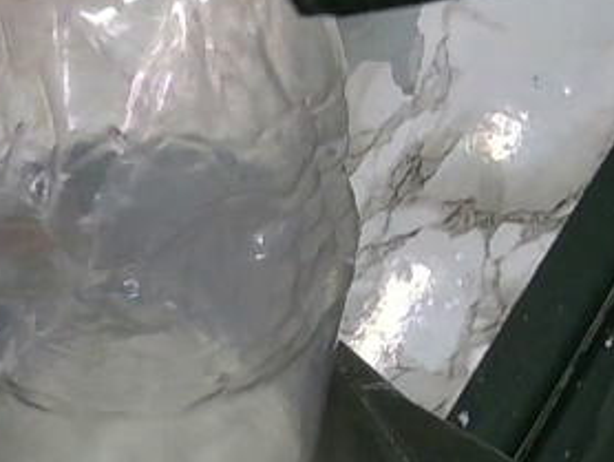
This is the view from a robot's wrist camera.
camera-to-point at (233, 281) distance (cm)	8.1
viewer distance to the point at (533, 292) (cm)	35.6
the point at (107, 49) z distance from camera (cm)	7.0
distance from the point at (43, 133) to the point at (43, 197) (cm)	0.6
